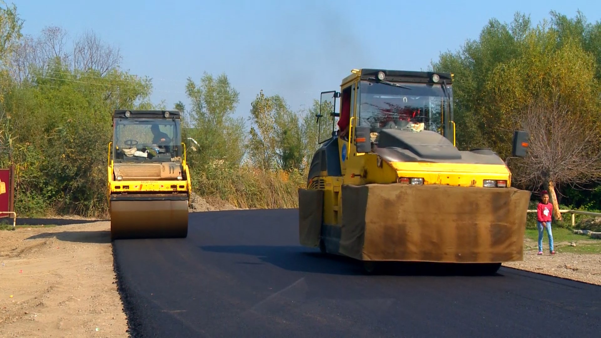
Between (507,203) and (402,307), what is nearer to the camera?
(402,307)

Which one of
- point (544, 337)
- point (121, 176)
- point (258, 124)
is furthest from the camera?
point (258, 124)

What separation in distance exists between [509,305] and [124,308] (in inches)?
166

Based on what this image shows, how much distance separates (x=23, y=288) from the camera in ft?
31.6

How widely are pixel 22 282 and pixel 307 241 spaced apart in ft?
15.6

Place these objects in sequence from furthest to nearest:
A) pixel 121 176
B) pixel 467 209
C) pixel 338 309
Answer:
1. pixel 121 176
2. pixel 467 209
3. pixel 338 309

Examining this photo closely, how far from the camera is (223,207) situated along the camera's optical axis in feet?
116

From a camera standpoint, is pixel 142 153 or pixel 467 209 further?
pixel 142 153

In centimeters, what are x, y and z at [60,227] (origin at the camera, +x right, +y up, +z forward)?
(-800, -194, 2273)

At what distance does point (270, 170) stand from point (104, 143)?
39.8 ft

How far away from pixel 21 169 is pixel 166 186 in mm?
16852

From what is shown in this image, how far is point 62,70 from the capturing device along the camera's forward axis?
136ft

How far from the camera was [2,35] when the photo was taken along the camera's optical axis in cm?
2030

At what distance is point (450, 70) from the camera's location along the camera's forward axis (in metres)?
32.8

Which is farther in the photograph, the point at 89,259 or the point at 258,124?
the point at 258,124

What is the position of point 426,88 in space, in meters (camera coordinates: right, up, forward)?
(2.02, 1.29, 10.91)

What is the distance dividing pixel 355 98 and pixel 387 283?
3258 millimetres

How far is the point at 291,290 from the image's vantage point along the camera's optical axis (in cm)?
824

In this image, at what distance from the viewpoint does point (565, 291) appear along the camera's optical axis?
318 inches

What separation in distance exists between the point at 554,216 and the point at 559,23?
13.2m

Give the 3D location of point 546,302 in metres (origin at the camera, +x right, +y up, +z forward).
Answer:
(2.65, -1.44, 7.34)

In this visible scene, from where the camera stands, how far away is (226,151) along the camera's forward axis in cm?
4191

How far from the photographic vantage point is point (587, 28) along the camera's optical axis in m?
31.7
